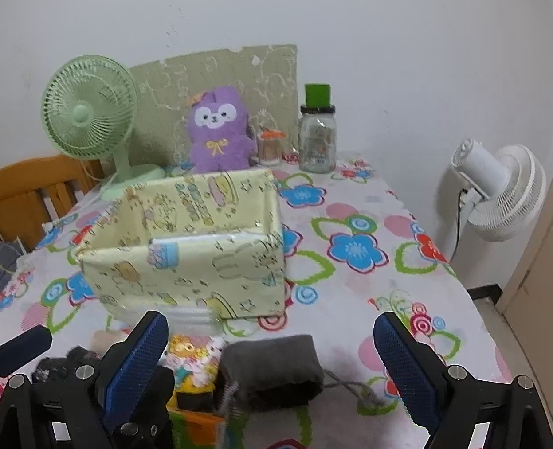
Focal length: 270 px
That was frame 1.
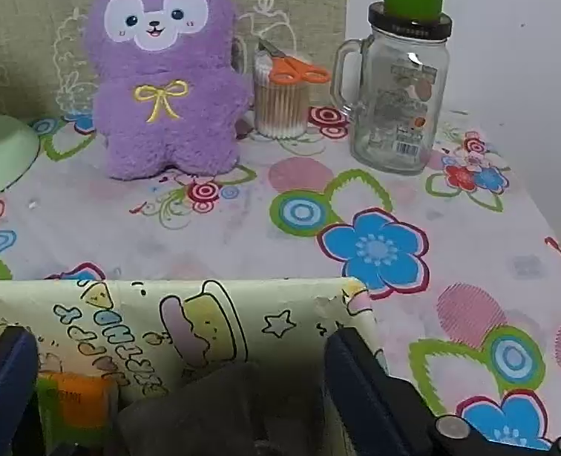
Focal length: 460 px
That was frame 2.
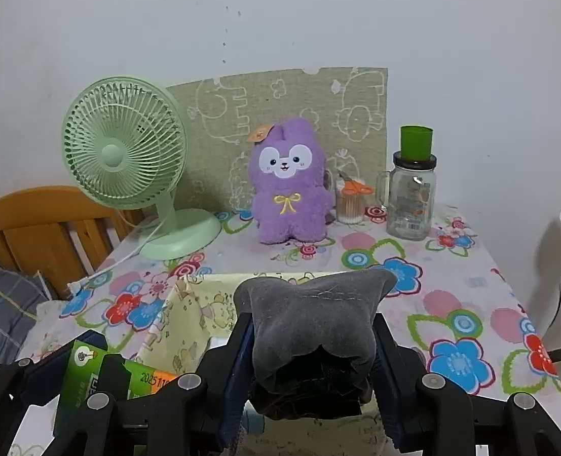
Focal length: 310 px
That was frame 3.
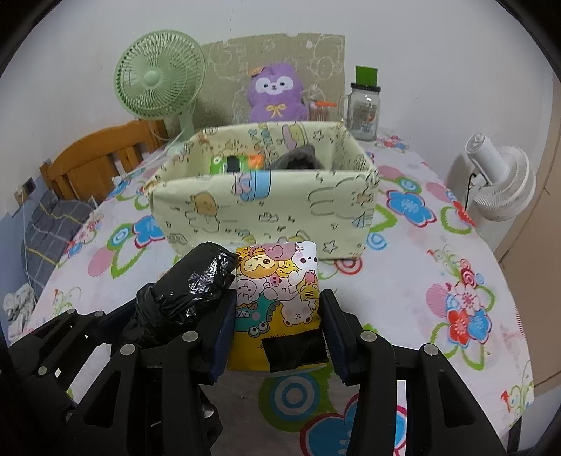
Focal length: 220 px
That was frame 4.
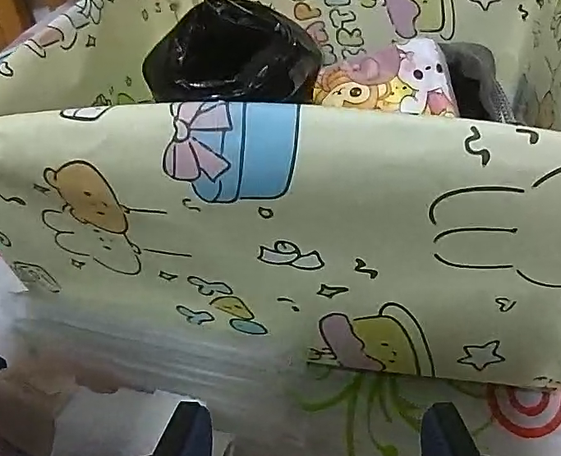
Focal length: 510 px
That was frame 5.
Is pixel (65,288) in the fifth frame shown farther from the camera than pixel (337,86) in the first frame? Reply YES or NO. NO.
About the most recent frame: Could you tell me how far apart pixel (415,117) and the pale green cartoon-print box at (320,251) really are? 40 millimeters.
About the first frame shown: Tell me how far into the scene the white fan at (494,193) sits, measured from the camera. 530 millimeters.
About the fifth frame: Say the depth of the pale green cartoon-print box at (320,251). 115 millimeters.
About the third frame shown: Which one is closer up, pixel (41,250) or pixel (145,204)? Pixel (145,204).
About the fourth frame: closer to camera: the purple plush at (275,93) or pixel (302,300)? Pixel (302,300).
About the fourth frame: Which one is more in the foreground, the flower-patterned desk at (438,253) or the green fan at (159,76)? The flower-patterned desk.
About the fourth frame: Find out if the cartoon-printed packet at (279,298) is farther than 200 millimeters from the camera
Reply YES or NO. NO.
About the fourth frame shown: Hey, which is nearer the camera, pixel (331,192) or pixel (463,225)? Pixel (331,192).
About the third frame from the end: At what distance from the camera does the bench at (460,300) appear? 354 millimeters.
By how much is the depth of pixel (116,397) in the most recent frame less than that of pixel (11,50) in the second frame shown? 268 millimeters.
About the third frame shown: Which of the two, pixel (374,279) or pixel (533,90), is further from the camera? Pixel (533,90).
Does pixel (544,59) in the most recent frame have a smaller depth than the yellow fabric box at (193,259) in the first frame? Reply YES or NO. YES.
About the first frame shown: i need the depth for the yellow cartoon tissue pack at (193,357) 200 millimeters.
